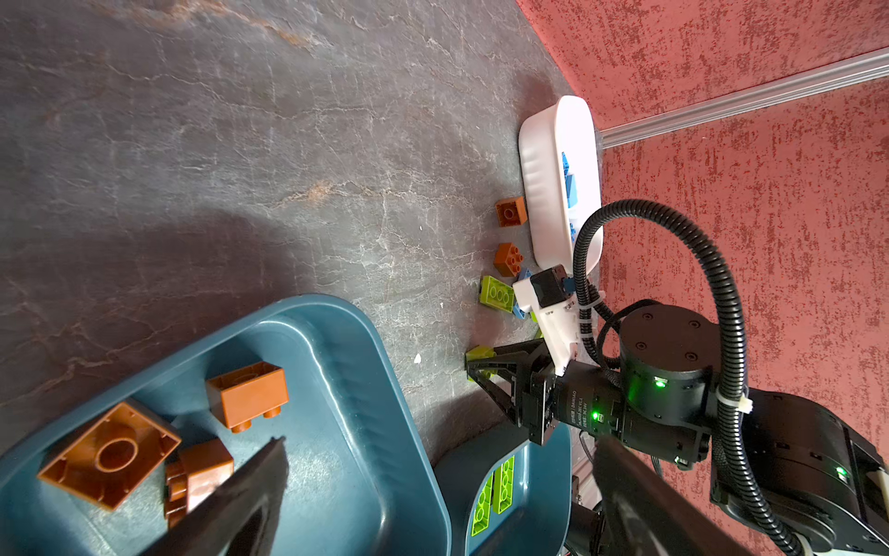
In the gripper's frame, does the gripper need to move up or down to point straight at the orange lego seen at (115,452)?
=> down
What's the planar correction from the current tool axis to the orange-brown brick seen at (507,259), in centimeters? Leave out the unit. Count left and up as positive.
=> (-9.0, -7.6)
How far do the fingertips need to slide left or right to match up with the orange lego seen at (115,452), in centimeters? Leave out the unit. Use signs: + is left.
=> 14.4
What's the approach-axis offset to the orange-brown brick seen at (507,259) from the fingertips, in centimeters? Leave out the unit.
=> 30.9
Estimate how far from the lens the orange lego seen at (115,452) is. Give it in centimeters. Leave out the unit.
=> 13.9
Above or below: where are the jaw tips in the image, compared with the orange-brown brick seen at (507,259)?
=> below
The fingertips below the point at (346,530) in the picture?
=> no
